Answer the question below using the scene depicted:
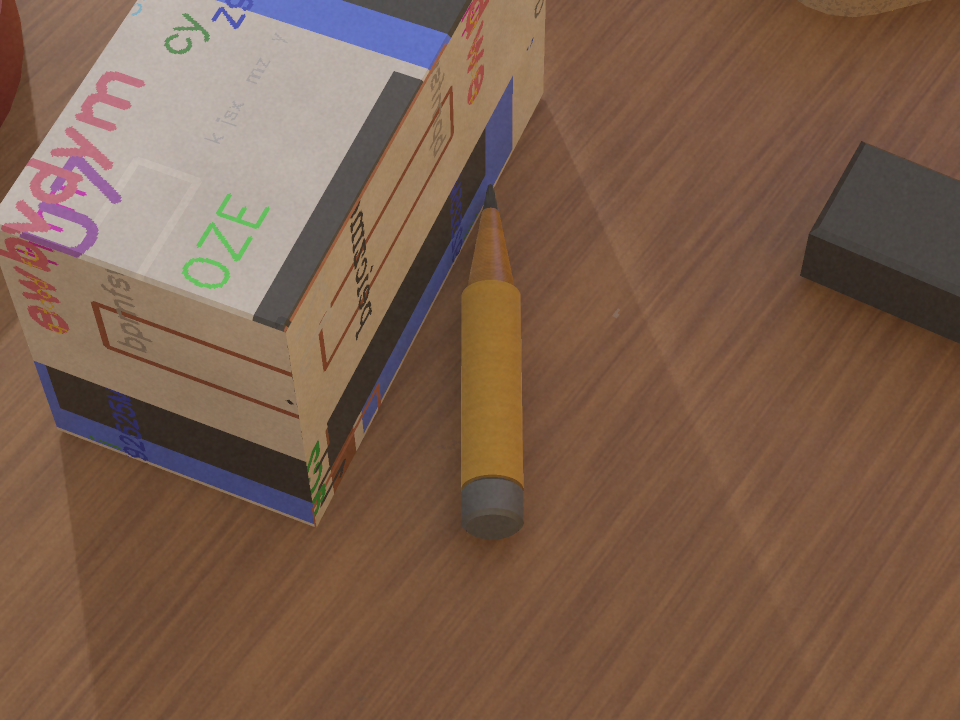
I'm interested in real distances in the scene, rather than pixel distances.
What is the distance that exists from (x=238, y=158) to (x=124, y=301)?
0.114ft

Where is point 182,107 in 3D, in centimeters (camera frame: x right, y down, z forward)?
(-5.7, -4.9, 40.7)

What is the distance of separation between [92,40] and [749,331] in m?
0.18

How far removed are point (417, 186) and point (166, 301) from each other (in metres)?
0.07

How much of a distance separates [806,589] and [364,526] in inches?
3.67

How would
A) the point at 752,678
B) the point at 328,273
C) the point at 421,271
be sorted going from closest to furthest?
the point at 328,273
the point at 752,678
the point at 421,271

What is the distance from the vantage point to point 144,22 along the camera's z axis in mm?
419

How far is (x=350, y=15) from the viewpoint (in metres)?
0.42

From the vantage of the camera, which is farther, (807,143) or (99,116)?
(807,143)

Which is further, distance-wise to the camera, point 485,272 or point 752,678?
point 485,272

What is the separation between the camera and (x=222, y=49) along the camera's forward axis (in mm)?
415

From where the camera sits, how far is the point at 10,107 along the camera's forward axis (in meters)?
0.51

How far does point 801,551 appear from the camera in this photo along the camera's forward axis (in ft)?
1.45

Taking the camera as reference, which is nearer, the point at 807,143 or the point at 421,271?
the point at 421,271

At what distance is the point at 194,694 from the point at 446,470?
7.2 cm

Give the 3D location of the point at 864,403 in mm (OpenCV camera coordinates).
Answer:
(84, 9, 460)

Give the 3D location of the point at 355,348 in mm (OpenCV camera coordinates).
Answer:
(-25, -2, 426)

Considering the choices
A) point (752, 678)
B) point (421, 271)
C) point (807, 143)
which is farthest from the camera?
point (807, 143)

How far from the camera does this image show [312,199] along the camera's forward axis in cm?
39.5

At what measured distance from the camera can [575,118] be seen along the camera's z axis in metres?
0.50

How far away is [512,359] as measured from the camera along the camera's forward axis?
0.45 metres

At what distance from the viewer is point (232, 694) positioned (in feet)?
1.39

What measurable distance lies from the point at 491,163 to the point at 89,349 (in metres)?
0.11
